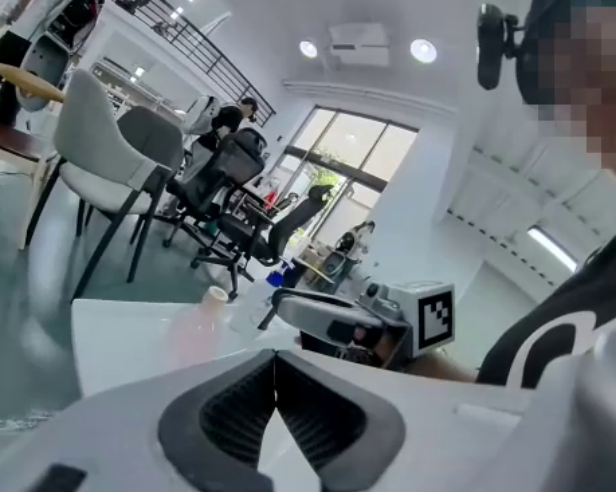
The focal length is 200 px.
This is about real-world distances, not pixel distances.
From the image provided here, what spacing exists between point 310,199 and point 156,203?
1186 millimetres

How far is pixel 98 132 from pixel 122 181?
0.175 meters

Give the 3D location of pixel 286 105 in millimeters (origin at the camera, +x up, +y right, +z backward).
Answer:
(4604, -567, -5884)

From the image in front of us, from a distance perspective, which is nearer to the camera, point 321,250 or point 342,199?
point 321,250

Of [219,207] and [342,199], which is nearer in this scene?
[219,207]

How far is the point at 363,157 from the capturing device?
4932 millimetres

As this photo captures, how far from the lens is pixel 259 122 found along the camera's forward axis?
5.836m

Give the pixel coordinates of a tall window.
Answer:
[349, 162]

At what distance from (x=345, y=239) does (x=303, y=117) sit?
14.159ft

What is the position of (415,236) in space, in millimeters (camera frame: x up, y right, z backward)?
(187, 2093, -3838)

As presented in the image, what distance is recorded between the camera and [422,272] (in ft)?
12.016

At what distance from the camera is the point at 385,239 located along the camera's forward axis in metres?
4.043

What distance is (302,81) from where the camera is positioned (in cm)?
530.1

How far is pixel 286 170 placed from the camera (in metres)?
5.758

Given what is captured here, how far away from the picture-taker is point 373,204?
461.1 centimetres

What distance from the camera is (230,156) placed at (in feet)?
4.397

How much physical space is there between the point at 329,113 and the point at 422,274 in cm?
513.7

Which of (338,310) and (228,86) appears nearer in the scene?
(338,310)
